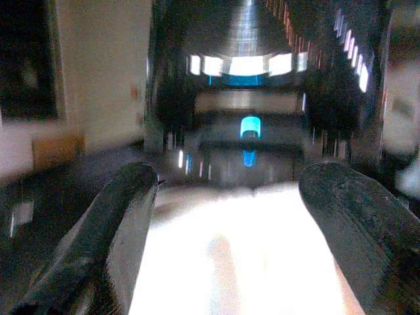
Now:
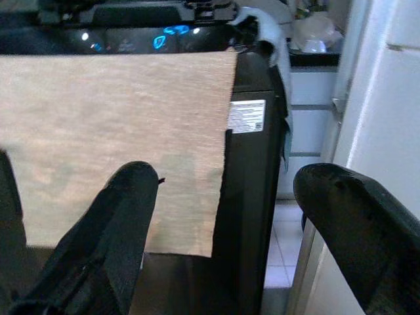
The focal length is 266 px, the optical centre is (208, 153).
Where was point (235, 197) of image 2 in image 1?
out of view
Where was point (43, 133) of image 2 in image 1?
out of view
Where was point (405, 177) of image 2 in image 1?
out of view
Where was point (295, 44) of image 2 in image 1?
out of view
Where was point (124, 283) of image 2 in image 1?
on the gripper
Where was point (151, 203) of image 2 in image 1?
on the gripper
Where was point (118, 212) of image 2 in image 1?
on the gripper
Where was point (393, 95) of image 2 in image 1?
out of view
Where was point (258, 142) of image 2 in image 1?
out of view
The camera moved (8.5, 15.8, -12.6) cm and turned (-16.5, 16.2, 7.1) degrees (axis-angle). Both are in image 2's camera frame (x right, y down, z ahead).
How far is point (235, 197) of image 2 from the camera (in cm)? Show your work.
Same point in image 1: out of view, so can't triangulate
Estimated depth: about 40.2 cm
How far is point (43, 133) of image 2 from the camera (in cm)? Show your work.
Same point in image 1: out of view, so can't triangulate
Estimated depth: about 32.9 cm
